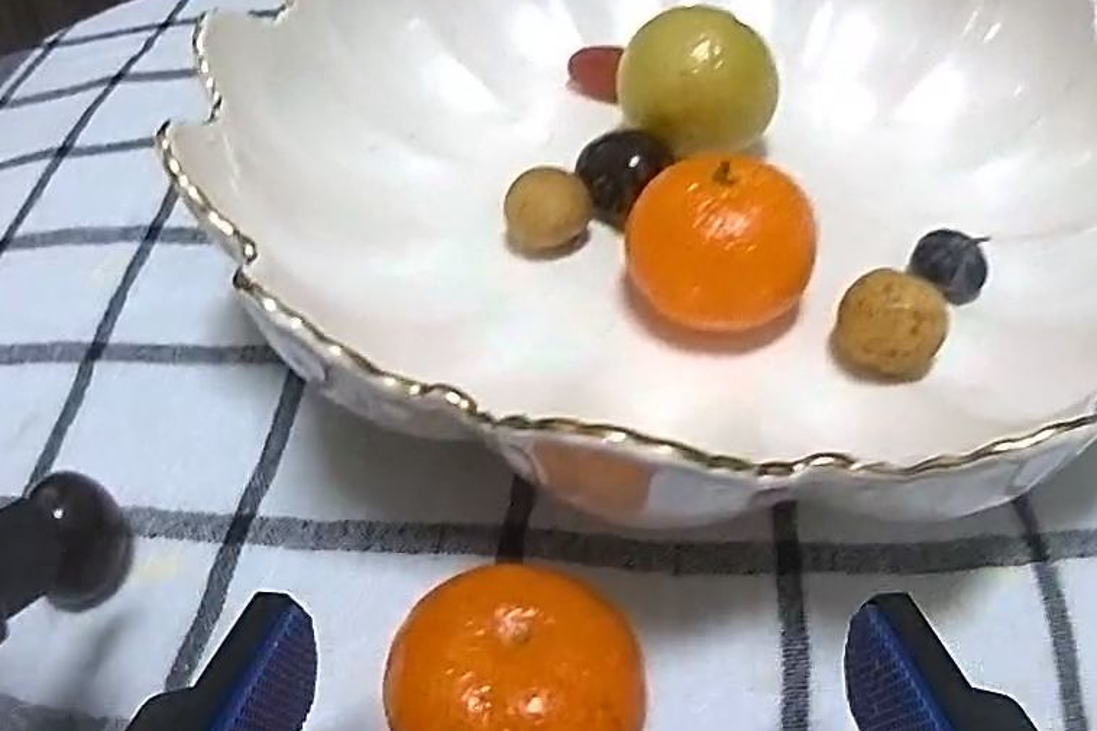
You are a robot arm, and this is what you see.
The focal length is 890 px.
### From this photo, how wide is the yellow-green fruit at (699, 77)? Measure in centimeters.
Somewhere near 4.6 centimeters.

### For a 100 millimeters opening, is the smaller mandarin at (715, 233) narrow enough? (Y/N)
Y.

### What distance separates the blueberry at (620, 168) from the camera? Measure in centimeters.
The depth is 23.5 centimeters.

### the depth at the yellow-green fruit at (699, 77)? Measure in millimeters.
About 237 millimeters from the camera.

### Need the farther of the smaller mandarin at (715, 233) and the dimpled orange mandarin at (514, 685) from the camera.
I think the smaller mandarin.

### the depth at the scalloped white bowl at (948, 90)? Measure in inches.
It's 11.0 inches away.

